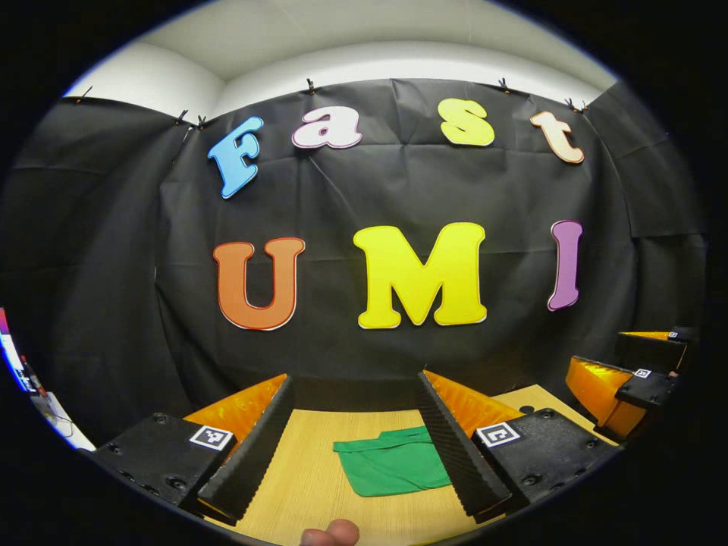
[request] Estimate depth: the point at (247, 347). Tell me briefly.
[reply] Maybe 59.1cm.
[request] Quick one: depth of the point at (447, 287)? Tell me briefly.
[reply] Depth: 53.9cm.
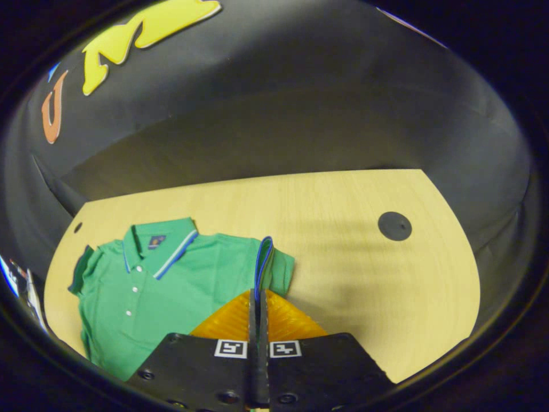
[request] Estimate depth: the dark round cap at (394, 226). Tell me briefly.
[reply] Maybe 22.0cm.
[request] Quick one: depth of the point at (379, 266)? Tell me briefly.
[reply] Depth: 18.3cm.
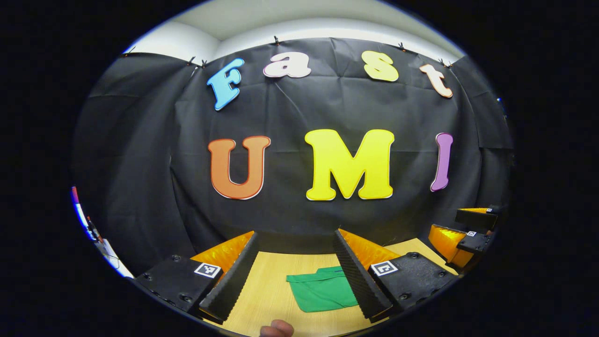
[request] Estimate depth: the point at (298, 245). Tell me briefly.
[reply] Maybe 55.5cm.
[request] Quick one: depth of the point at (391, 216)? Tell me briefly.
[reply] Depth: 46.9cm.
